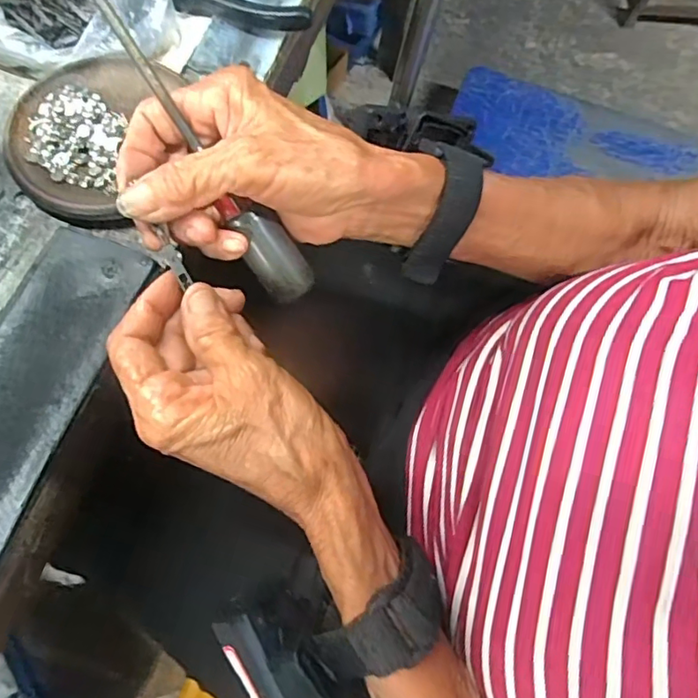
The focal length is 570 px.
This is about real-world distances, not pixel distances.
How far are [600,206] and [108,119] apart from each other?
0.281m

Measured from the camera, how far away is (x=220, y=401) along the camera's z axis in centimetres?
21.9

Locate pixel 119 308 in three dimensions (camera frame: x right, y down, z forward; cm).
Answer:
(-11.6, -2.0, 27.3)

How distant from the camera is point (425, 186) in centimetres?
25.4

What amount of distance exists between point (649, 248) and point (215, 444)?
0.255 metres

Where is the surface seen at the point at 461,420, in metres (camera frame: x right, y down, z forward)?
(0.059, 0.038, 0.315)

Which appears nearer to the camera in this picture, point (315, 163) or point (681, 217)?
point (315, 163)

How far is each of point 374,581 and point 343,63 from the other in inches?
47.77

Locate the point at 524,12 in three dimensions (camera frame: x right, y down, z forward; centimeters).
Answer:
(41.6, -80.9, 136.6)

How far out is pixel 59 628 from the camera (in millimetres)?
778

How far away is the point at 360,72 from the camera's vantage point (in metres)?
1.228

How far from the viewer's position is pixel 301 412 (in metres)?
0.222

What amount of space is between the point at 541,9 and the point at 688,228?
1340 millimetres

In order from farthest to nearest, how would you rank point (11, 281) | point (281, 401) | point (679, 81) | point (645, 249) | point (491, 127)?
1. point (679, 81)
2. point (491, 127)
3. point (645, 249)
4. point (11, 281)
5. point (281, 401)

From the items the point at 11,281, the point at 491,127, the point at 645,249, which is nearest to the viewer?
the point at 11,281

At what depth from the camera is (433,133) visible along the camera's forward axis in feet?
0.927

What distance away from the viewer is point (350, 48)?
1184 mm

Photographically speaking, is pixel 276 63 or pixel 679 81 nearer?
pixel 276 63

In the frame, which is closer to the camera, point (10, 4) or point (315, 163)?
point (315, 163)

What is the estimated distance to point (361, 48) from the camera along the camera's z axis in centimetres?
119.1

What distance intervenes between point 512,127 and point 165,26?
2.766ft

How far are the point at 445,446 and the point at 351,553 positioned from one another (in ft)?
0.368

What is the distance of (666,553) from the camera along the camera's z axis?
21.0 cm
